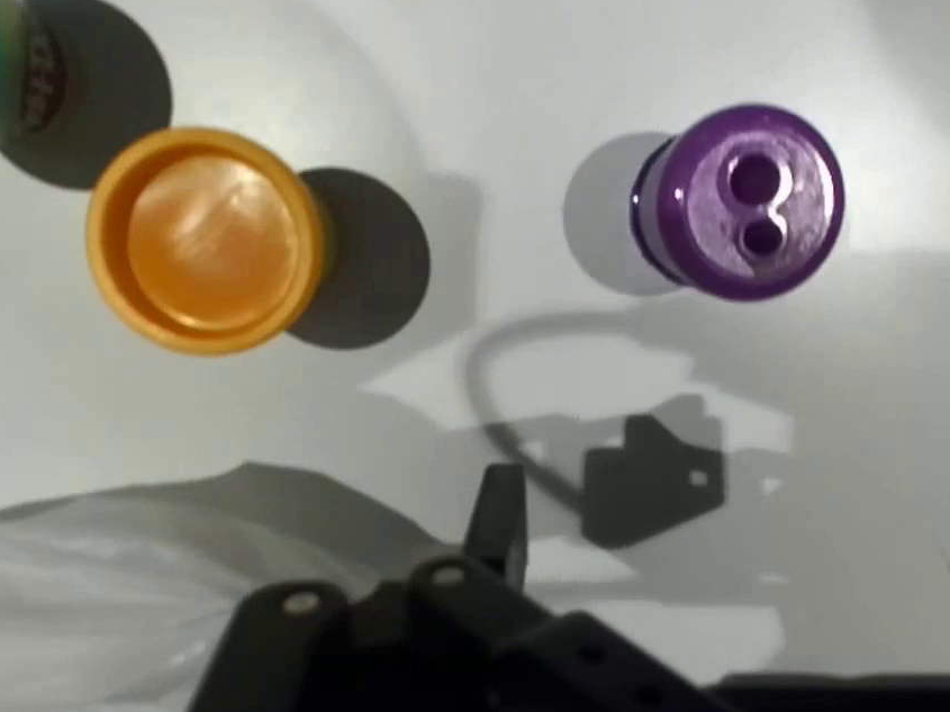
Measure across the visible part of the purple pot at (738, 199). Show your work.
True size ≈ 4.4 cm
Edges: (688, 129), (795, 286)
Size in pixels = sqrt((795 - 688)^2 + (286 - 129)^2) = 190 px
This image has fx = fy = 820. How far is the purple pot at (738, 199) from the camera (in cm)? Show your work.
Depth = focal length * true size / size in pixels = 820 * 4.4 / 190 = 19.0 cm
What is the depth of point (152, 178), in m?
0.19
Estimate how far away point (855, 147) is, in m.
0.25
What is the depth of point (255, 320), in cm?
19.0
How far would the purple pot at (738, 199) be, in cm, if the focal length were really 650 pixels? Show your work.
Depth = focal length * true size / size in pixels = 650 * 4.4 / 190 = 15.1 cm
